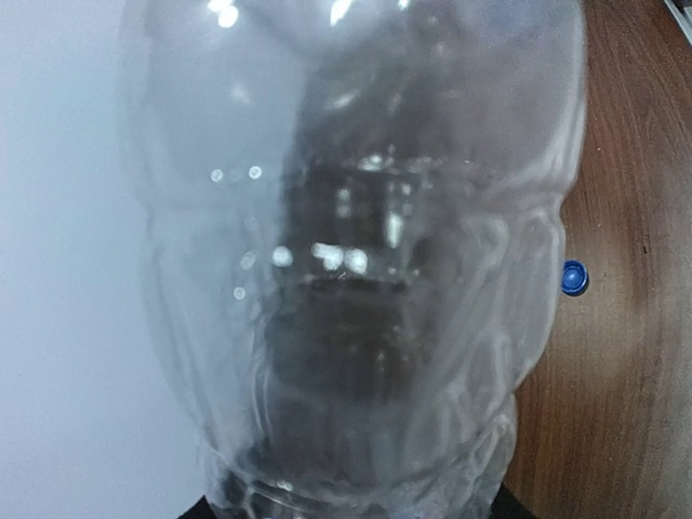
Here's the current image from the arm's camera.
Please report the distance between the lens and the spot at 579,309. Close to 29.8 centimeters.
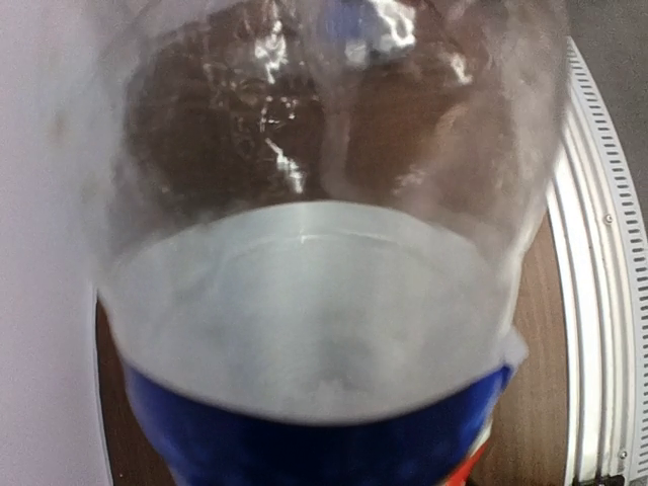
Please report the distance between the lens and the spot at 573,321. Close to 29.9 centimeters.
